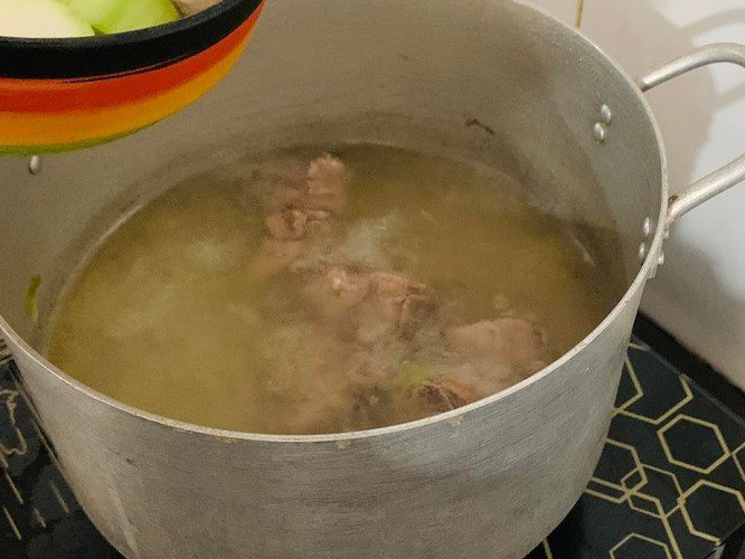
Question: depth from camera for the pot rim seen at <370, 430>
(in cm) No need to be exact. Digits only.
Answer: 45

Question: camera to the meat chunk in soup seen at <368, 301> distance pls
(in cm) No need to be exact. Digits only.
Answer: 61

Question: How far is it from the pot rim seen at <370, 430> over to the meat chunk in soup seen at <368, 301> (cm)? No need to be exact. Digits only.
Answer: 16

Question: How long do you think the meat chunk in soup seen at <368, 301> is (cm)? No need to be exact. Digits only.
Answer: 5

